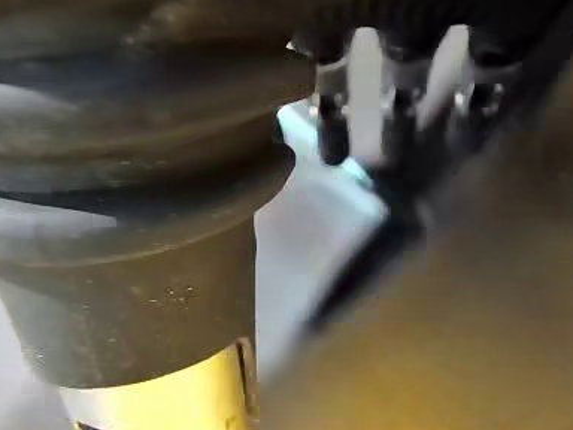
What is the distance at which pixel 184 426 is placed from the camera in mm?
82

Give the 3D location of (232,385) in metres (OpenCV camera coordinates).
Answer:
(-0.010, 0.031, 0.084)

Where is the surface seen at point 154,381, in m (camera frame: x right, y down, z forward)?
(-0.021, 0.027, 0.076)

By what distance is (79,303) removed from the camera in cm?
7.2

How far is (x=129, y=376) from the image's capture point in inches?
2.97

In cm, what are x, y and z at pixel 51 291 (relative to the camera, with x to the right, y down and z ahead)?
(-3.5, 1.2, 7.2)

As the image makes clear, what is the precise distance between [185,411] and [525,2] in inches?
3.72

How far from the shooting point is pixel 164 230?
6.5cm

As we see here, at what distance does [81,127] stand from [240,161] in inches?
0.88

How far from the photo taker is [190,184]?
0.068 metres

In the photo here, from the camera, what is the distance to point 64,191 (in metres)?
0.065

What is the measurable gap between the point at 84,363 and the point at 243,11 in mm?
58

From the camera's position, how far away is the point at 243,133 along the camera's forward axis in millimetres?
70

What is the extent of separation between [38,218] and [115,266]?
0.012 meters

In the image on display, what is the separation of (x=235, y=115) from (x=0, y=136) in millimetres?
28

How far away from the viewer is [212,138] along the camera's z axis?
0.222 ft

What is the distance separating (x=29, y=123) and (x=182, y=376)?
0.146ft

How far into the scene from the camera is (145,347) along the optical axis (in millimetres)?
74
